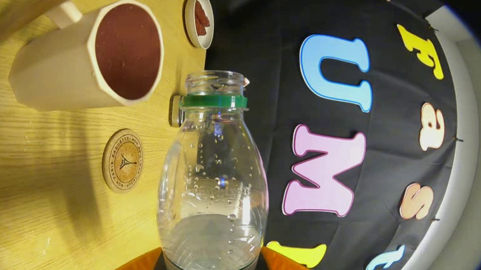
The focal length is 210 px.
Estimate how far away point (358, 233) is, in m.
0.642
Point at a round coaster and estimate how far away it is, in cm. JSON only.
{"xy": [121, 164], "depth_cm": 26.5}
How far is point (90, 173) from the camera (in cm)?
21.5
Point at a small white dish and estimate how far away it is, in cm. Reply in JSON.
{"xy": [200, 41], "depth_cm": 51.5}
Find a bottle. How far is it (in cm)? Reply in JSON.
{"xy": [212, 205], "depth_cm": 9.1}
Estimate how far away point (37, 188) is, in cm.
14.7
